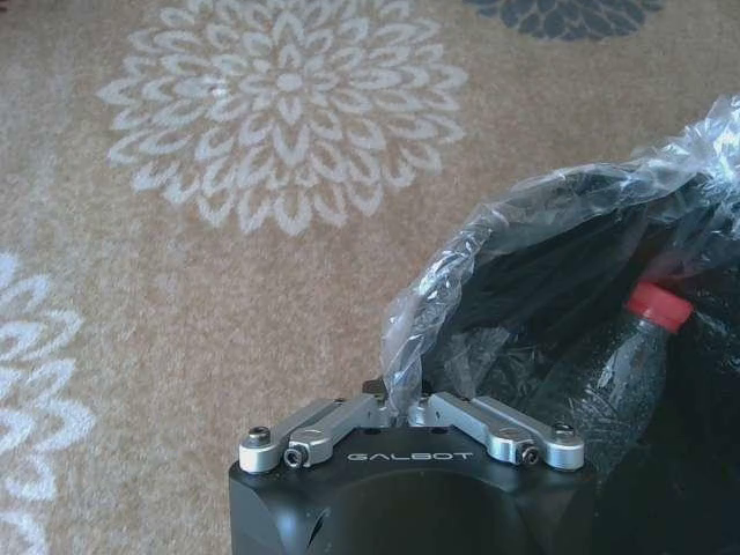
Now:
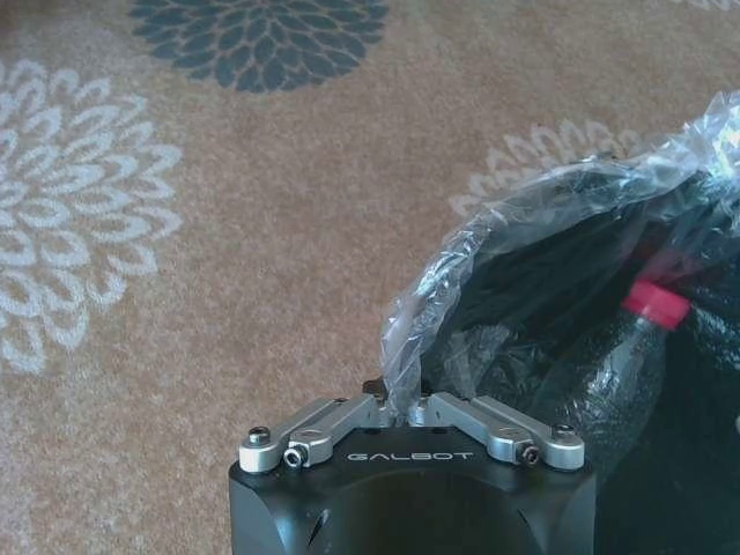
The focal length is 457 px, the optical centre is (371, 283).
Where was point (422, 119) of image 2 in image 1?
[696, 92]
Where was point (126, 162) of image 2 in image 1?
[419, 74]
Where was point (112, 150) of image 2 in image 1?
[408, 62]
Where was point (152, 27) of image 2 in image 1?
out of view
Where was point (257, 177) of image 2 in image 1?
[533, 111]
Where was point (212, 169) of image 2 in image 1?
[493, 96]
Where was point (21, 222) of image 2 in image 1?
[332, 105]
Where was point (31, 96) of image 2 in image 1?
[346, 5]
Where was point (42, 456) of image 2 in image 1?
[340, 293]
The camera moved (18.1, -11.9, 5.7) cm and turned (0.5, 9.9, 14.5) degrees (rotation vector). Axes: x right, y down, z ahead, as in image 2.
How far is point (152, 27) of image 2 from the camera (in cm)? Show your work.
In image 1: out of view, so can't triangulate
Estimated depth ≈ 63.2 cm
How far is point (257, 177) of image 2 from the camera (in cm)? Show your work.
In image 1: (533, 111)
Lens distortion: small
Without the rotation = (533, 111) rotated by (-0.5, -9.9, -14.5) degrees = (404, 98)
Disparity in x = 404 - 257 = 147 px
Pixels from centre = 404 - 371 = 33 px
Depth = (focal length * move right - pixels from centre * move ahead) / disparity = (457 * 18.1 - 33 * 5.7) / 147 = (8271.7 - 188.1) / 147 = 8083.6 / 147 = 55.0 cm
